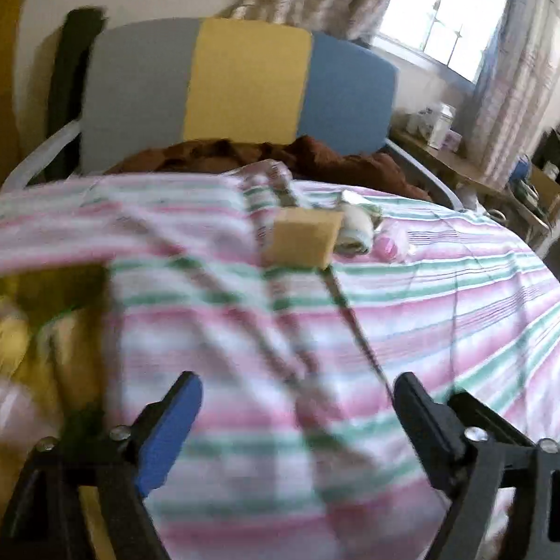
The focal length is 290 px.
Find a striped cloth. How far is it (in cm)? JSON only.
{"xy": [296, 471], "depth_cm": 17.9}
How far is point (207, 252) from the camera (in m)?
0.303
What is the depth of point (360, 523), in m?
0.156
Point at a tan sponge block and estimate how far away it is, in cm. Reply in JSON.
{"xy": [304, 235], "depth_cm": 28.8}
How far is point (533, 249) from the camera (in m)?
1.682
